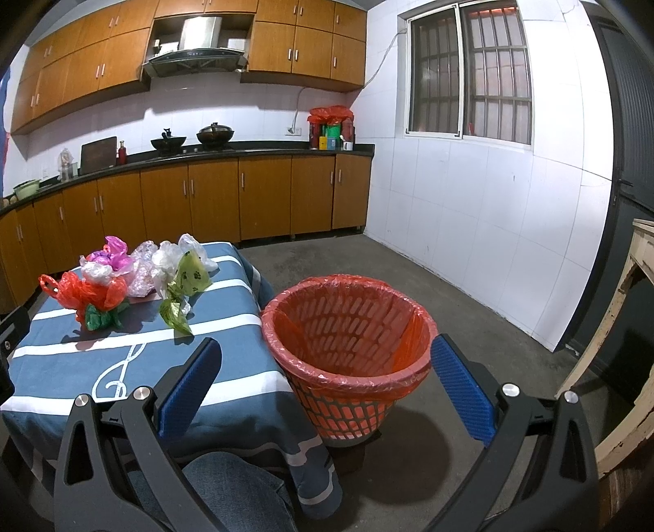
**At what distance from the camera does the white tiled wall near (469, 229) appear? Use m. Answer in JSON.**
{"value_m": 1.37}

**Quick check: how far is point (153, 206) from point (486, 177)? Use m. Answer in JSON.**
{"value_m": 2.20}

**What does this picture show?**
A kitchen with brown cabinets and white tiled walls, where two gripper jaws with blue pads face a table with a blue striped cloth and crumpled plastic bags, next to a lined basket on the floor.

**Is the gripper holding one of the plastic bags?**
No, its jaws are empty.

**Point (445, 161) to the white tiled wall near (469, 229), how far? Use m. Answer in JSON.**
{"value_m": 0.49}

**In this photo, does point (380, 118) lie less than 4.3 meters from the point the shot was taken from? Answer in JSON.**
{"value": true}

